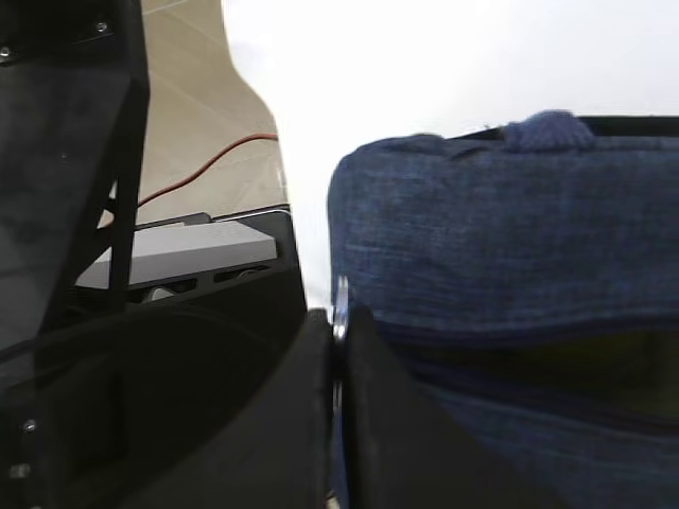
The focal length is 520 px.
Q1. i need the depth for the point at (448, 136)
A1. 0.347 metres

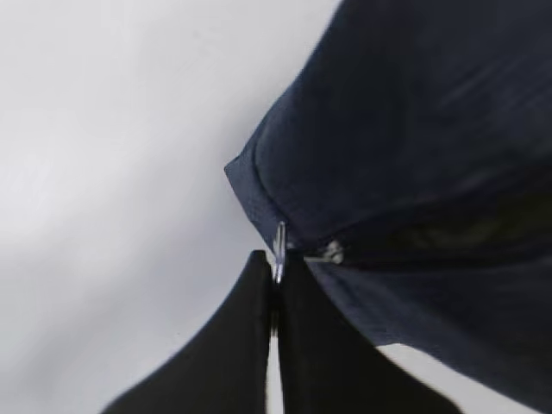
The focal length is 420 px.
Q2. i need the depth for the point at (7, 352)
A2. 0.227 metres

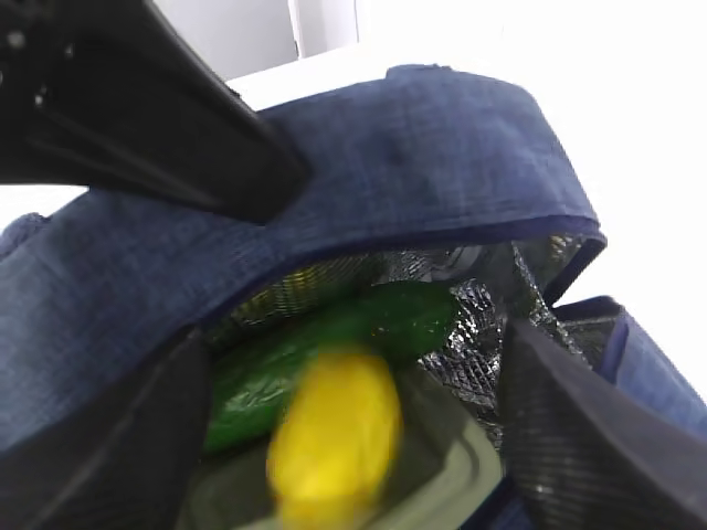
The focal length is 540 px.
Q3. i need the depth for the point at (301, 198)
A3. 0.159 metres

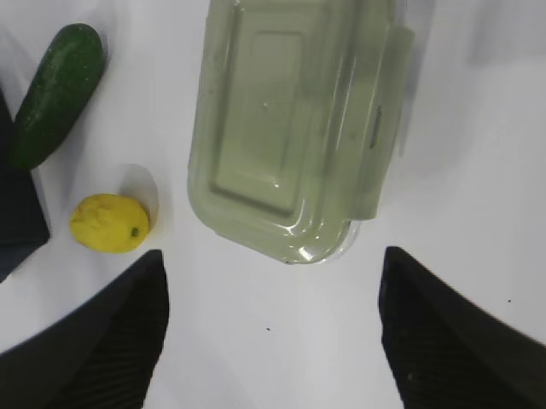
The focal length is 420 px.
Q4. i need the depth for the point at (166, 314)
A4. 0.119 metres

